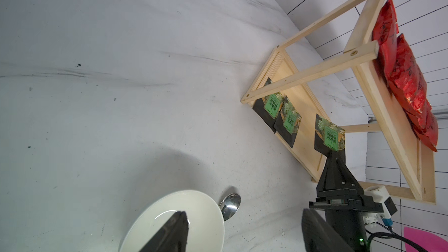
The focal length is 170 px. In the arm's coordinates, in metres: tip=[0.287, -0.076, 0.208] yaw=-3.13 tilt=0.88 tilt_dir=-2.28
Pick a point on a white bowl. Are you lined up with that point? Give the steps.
White bowl: pixel (191, 201)
Where the gripper would land, going straight down: (158, 175)
Error right in the image ≈ 0.041 m
Error up in the image ≈ -0.035 m
Image right, in the arm's axes = (cos(yaw), sin(yaw)) = (cos(-3.13), sin(-3.13)) = (-1.000, -0.012)
Image up, in the arm's axes = (-sin(yaw), cos(yaw)) = (0.012, -1.000)
Move = error right × image right + error up × image up = 0.041 × (-1.000, -0.012) + (-0.035) × (0.012, -1.000) = (-0.041, 0.035) m
Goal = tip + move = (0.287, -0.076) + (-0.041, 0.035) = (0.246, -0.041) m
Distance to move = √((-0.041)² + 0.035²) = 0.054 m
Lined up (within 0.02 m)? 0.054 ≥ 0.02, so no
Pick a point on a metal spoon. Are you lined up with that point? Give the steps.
Metal spoon: pixel (229, 204)
Where the gripper would land, going straight down: (158, 175)
Error right in the image ≈ 0.113 m
Error up in the image ≈ -0.055 m
Image right, in the arm's axes = (cos(yaw), sin(yaw)) = (cos(-3.13), sin(-3.13)) = (-1.000, -0.012)
Image up, in the arm's axes = (-sin(yaw), cos(yaw)) = (0.012, -1.000)
Move = error right × image right + error up × image up = 0.113 × (-1.000, -0.012) + (-0.055) × (0.012, -1.000) = (-0.114, 0.054) m
Goal = tip + move = (0.287, -0.076) + (-0.114, 0.054) = (0.173, -0.022) m
Distance to move = √((-0.114)² + 0.054²) = 0.126 m
Lined up (within 0.02 m)? 0.126 ≥ 0.02, so no
